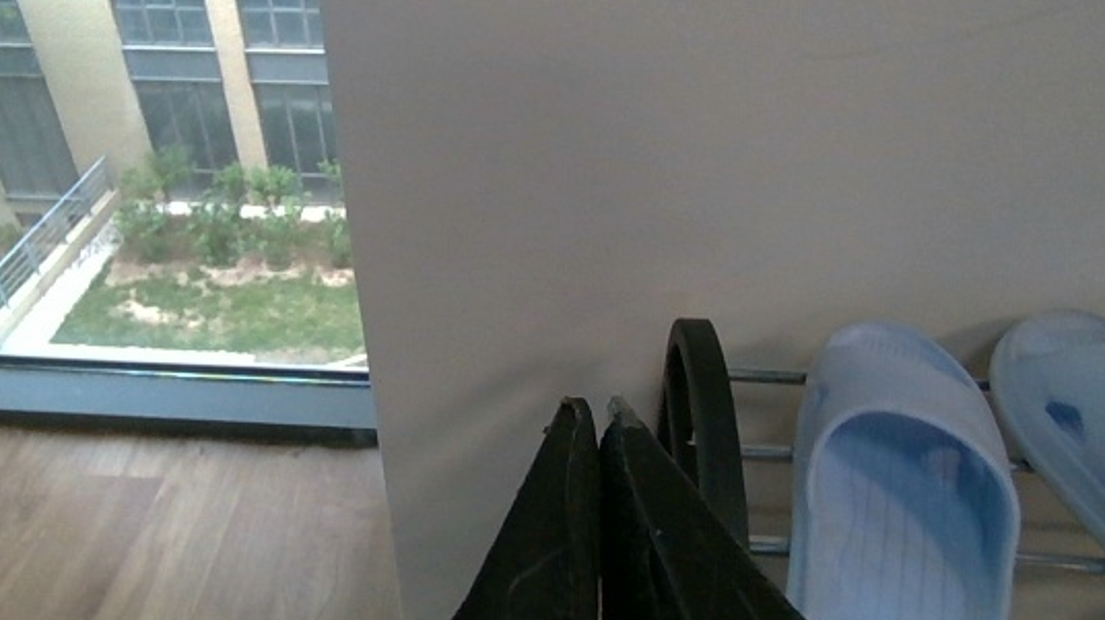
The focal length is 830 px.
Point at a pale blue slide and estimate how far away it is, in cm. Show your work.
Pixel: (903, 505)
Edges: (795, 523), (1017, 533)
Span in pixels = √((1017 − 795)² + (533 − 523)²) = 222 px
Real span ≈ 9.6 cm
Distance from the camera = focal length × real span ÷ span in pixels = 830 × 9.6 ÷ 222 = 35.9 cm
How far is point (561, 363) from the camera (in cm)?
53.7
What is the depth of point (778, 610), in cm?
6.6
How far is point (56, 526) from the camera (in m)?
0.99
